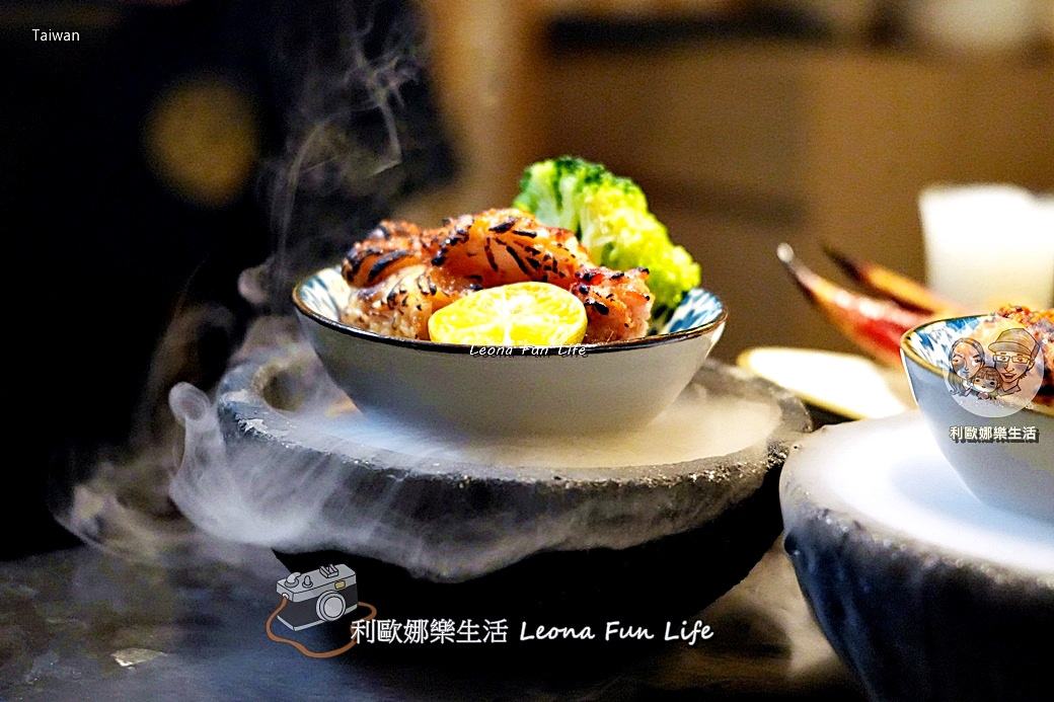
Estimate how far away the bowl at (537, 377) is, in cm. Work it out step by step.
Endpoints: (294, 304), (725, 328)
Real size ~ 11.6 cm
Size in the image = sqrt((725 - 294)**2 + (328 - 304)**2) = 432 px
Focal length ~ 1760 px
Depth = focal length * real size / size in the image = 1760 * 11.6 / 432 = 47.3 cm
